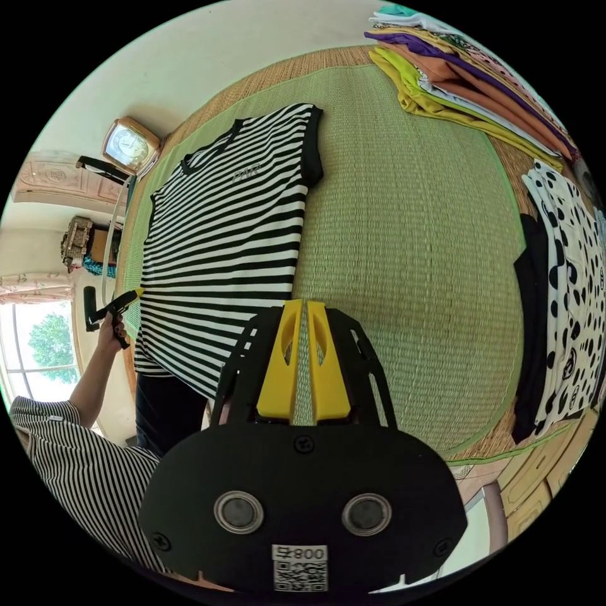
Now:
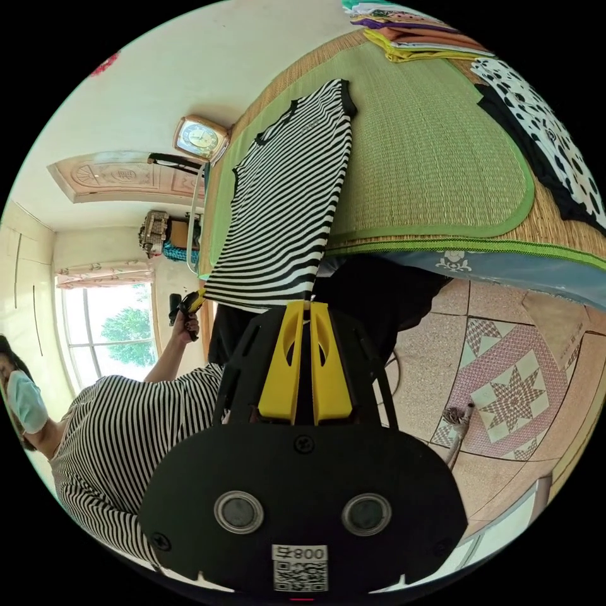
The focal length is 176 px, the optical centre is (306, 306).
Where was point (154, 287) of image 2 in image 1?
[75, 306]
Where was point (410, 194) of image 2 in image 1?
hidden
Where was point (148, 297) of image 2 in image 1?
[69, 317]
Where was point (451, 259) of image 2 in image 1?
hidden
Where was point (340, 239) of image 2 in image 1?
hidden
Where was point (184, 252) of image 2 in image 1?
[101, 268]
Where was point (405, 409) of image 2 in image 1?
hidden
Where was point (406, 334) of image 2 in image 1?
hidden
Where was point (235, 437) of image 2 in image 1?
on the gripper
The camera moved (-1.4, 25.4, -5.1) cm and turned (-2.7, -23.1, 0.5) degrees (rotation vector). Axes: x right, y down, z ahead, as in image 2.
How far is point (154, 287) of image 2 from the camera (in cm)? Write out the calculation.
Match in image 1: (75, 306)
Lens distortion: too large to triangulate
Estimated depth ≈ 236.5 cm
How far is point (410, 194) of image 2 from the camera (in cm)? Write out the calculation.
Match in image 1: hidden, so can't triangulate
Estimated depth ≈ 18.4 cm
